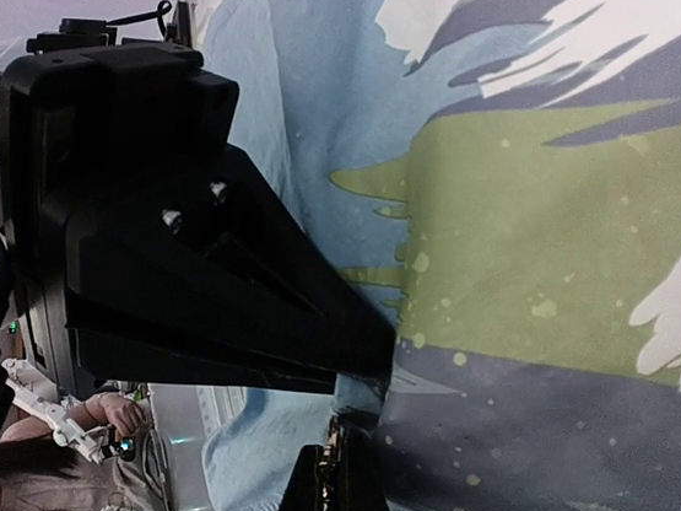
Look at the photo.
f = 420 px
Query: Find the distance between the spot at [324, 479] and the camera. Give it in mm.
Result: Maybe 77 mm.
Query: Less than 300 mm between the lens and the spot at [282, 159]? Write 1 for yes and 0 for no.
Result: 1
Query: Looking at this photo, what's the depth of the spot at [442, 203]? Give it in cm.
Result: 9.2 cm, roughly.
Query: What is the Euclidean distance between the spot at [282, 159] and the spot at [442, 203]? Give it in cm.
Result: 9.6 cm
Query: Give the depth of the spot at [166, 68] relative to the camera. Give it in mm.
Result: 97 mm or so.
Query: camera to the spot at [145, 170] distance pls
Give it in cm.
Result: 9.7 cm, roughly.
